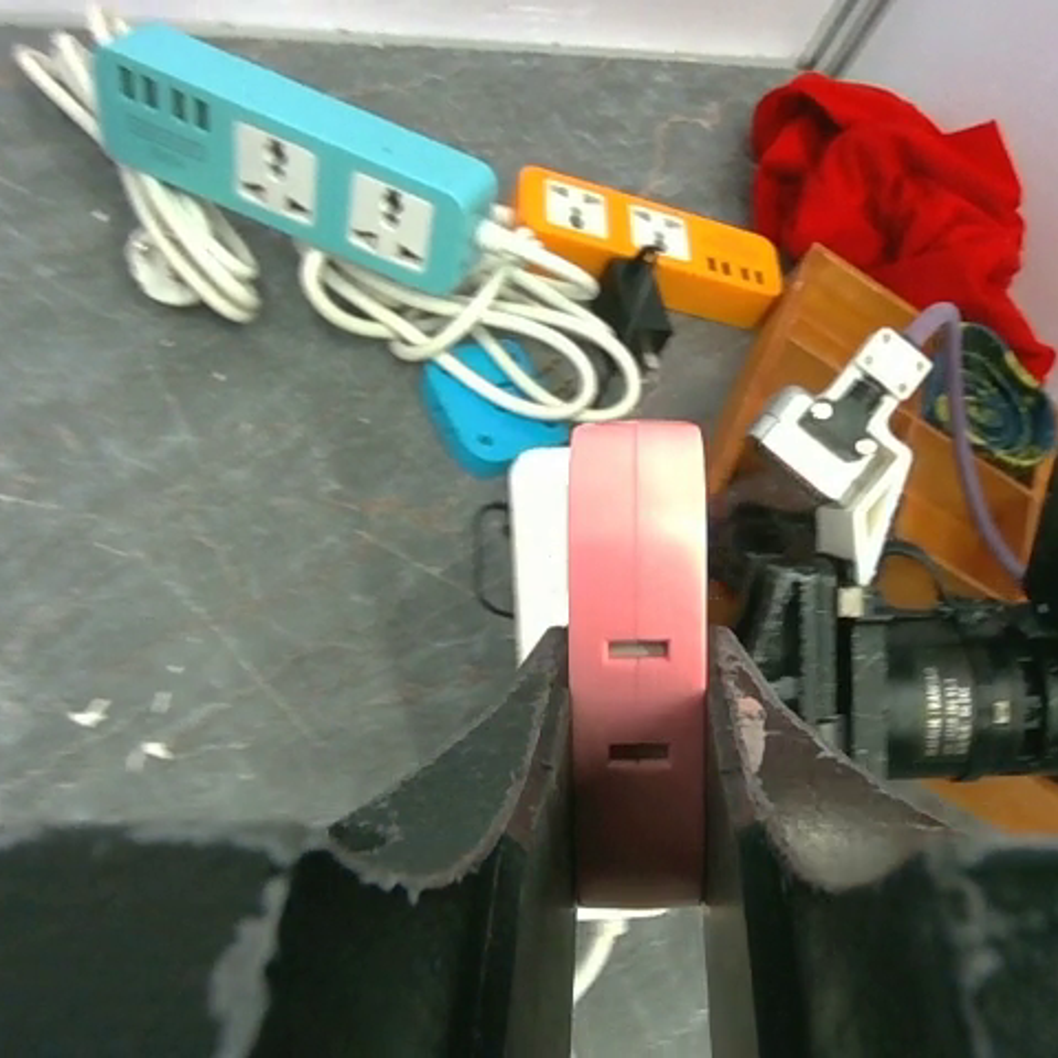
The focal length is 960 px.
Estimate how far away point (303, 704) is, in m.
0.360
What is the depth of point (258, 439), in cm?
40.5
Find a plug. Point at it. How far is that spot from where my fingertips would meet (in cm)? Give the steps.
Where the fingertips would meet: pixel (641, 651), depth ≈ 14.9 cm
Plug: pixel (629, 307), depth ≈ 48.3 cm
Ahead = object depth - fingertip depth = 48.3 - 14.9 = 33.4 cm
Right of the fingertips ≈ -1.1 cm
Down from the fingertips ≈ -13.2 cm
Distance = √(ahead² + right² + down²) = √(33.4² + (-1.1)² + (-13.2)²) = 35.9 cm
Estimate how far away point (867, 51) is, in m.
0.765
